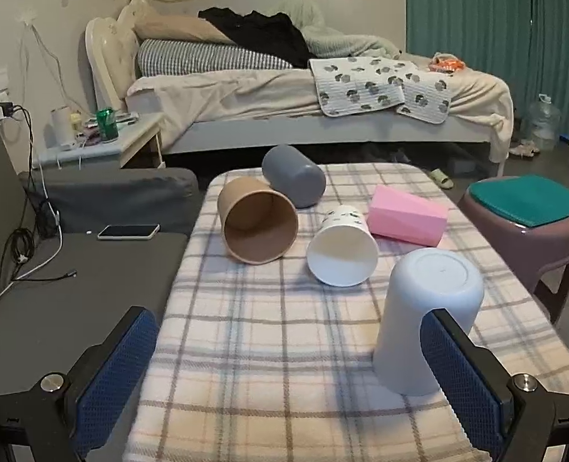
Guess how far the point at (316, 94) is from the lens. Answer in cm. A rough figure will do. Roughly 147 centimeters.
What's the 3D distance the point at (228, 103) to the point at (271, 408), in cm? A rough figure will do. Roughly 144 centimeters.
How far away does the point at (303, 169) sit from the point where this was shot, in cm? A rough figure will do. Roughly 48 centimeters.
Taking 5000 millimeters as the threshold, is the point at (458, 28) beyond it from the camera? Nope.
